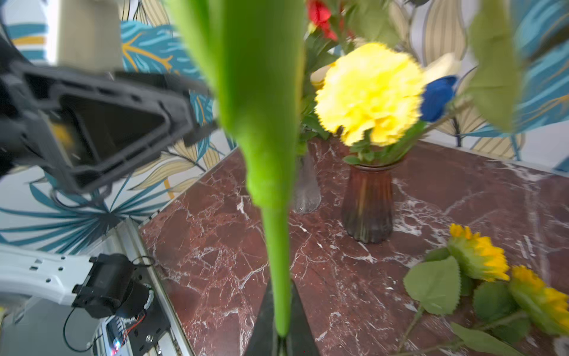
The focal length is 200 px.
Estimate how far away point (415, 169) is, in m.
0.511
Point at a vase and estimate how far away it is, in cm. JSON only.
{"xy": [307, 189], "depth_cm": 46.4}
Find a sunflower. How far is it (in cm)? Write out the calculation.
Position in the image: (481, 258)
Endpoints: (468, 275), (487, 236)
Span in pixels = sqrt((487 - 468)^2 + (275 - 236)^2) = 43 px
Actual span: about 6.6 cm
Distance from the camera = focal length * actual span / span in pixels = 200 * 6.6 / 43 = 30.7 cm
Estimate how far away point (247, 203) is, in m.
0.581
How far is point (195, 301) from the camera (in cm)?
43.2
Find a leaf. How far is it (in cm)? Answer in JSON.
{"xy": [431, 281], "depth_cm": 31.6}
